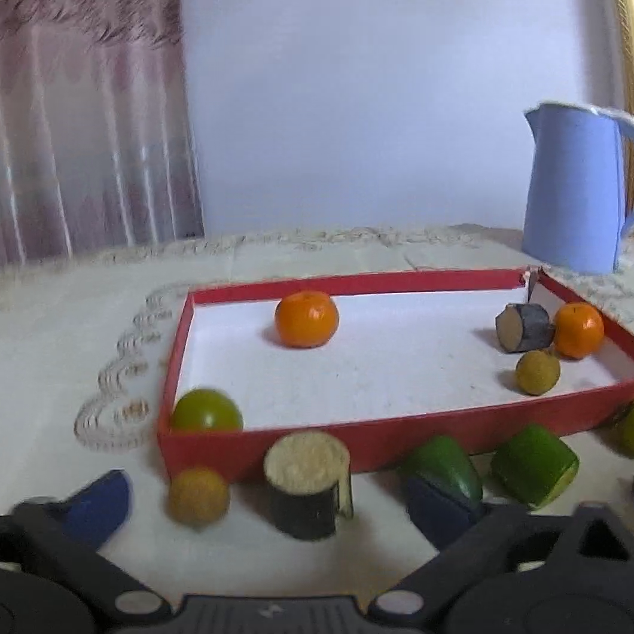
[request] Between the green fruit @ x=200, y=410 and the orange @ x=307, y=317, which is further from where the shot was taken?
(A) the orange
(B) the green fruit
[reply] (A)
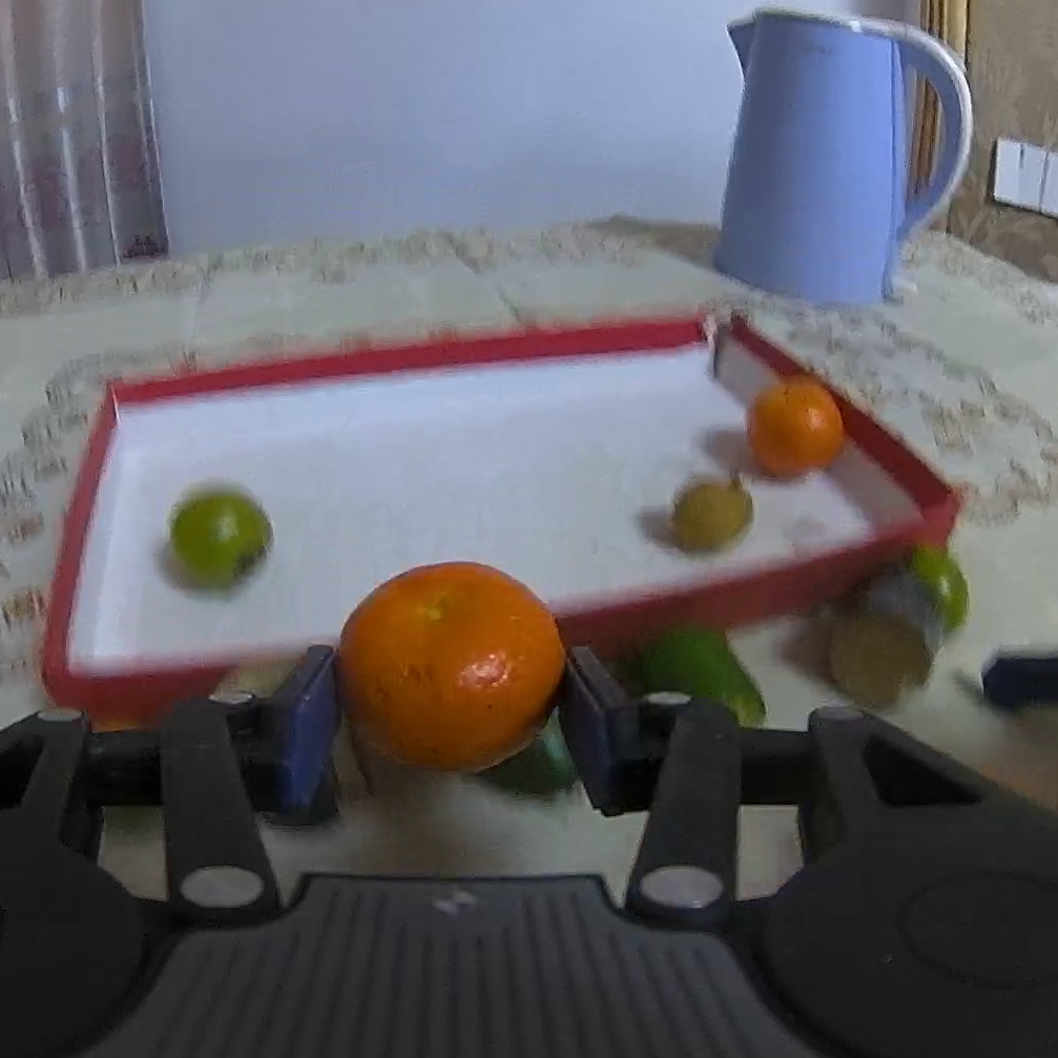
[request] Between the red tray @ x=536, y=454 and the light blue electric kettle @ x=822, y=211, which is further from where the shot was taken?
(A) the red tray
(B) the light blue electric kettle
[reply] (B)
